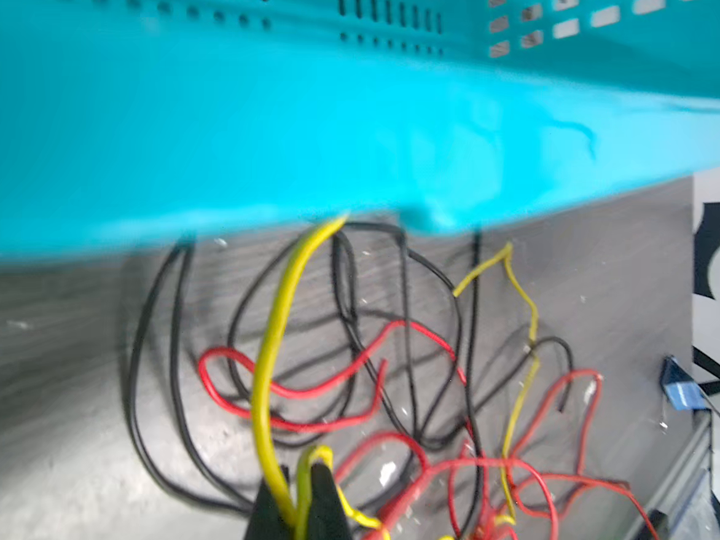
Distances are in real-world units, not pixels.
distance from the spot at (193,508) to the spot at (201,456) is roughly 16 mm
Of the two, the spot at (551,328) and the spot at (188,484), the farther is the spot at (551,328).
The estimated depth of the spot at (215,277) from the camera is 129 mm.
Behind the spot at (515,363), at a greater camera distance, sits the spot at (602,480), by 110 mm.
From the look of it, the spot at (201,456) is 130 mm from the camera.
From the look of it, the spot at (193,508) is 129 mm from the camera.
